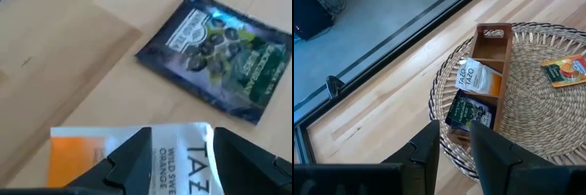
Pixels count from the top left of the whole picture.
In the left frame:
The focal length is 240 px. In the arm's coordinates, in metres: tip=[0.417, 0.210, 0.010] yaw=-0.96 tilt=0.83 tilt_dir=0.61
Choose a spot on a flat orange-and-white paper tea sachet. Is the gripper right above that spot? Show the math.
Flat orange-and-white paper tea sachet: pixel (177, 173)
Spot straight below the gripper: (186, 142)
Offset right in the picture: about -0.005 m
Offset up in the picture: about -0.014 m
Picture right, in the arm's axes = (cos(yaw), sin(yaw)) = (cos(-0.96), sin(-0.96)) = (0.574, -0.819)
Picture up, in the arm's axes = (-sin(yaw), cos(yaw)) = (0.819, 0.574)
Move = offset right * picture right + offset up * picture up = -0.005 * (0.574, -0.819) + (-0.014) * (0.819, 0.574) = (-0.014, -0.004) m
New position = tip + move = (0.417, 0.210) + (-0.014, -0.004) = (0.403, 0.206) m
Distance to move = sqrt((-0.014)^2 + (-0.004)^2) = 0.015 m
Lined up (within 0.02 m)? 0.015 < 0.02, so yes
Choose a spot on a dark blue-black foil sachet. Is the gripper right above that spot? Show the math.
Dark blue-black foil sachet: pixel (223, 55)
Spot straight below the gripper: (186, 142)
Offset right in the picture: about 0.023 m
Offset up in the picture: about 0.051 m
Picture right, in the arm's axes = (cos(yaw), sin(yaw)) = (cos(-0.96), sin(-0.96)) = (0.574, -0.819)
Picture up, in the arm's axes = (-sin(yaw), cos(yaw)) = (0.819, 0.574)
Move = offset right * picture right + offset up * picture up = 0.023 * (0.574, -0.819) + 0.051 * (0.819, 0.574) = (0.055, 0.010) m
New position = tip + move = (0.417, 0.210) + (0.055, 0.010) = (0.472, 0.220) m
Distance to move = sqrt(0.055^2 + 0.010^2) = 0.056 m
Lined up (within 0.02 m)? 0.056 >= 0.02, so no
